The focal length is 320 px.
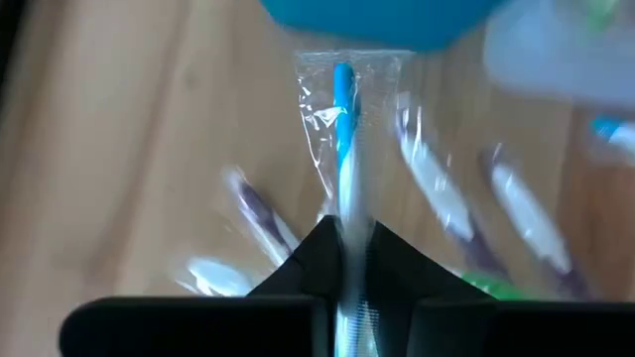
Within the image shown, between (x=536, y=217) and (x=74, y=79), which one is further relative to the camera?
(x=74, y=79)

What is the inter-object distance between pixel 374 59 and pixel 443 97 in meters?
0.043

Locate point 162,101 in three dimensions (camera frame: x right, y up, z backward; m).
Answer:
(-0.090, 0.046, -0.183)

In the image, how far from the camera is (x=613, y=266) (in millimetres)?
164

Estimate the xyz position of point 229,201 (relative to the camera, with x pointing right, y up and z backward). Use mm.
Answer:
(-49, -11, -175)

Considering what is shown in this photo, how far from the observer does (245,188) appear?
172mm

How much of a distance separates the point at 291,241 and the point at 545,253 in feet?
0.419

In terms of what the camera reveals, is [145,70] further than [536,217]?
Yes

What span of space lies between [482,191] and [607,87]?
87 mm

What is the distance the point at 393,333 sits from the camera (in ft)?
0.226

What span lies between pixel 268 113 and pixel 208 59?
48 mm

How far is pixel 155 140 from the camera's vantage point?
0.596 feet

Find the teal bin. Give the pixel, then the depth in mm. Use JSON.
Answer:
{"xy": [377, 20], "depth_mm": 157}

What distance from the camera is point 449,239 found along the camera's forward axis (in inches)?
6.50

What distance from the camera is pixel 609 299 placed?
16.2 cm

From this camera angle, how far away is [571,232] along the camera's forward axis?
0.166m

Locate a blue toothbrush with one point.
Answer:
[343, 129]

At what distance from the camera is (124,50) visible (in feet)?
0.614
